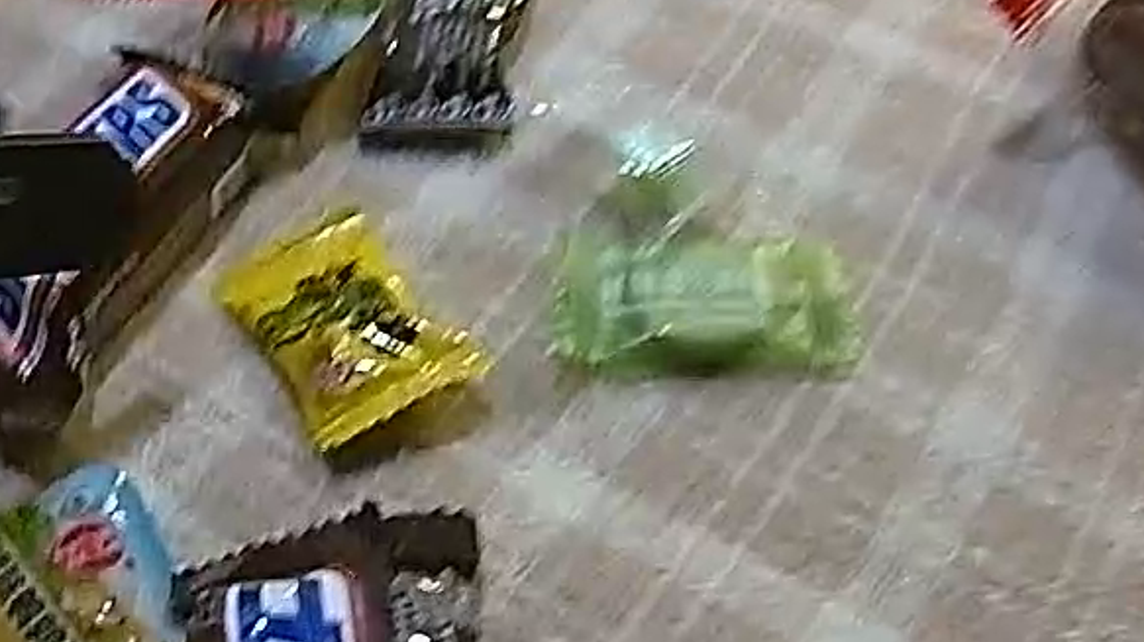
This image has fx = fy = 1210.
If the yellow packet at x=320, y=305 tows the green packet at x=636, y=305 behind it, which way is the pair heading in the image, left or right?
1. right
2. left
2.
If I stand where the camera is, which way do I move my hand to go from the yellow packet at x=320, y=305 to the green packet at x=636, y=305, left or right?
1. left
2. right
2.
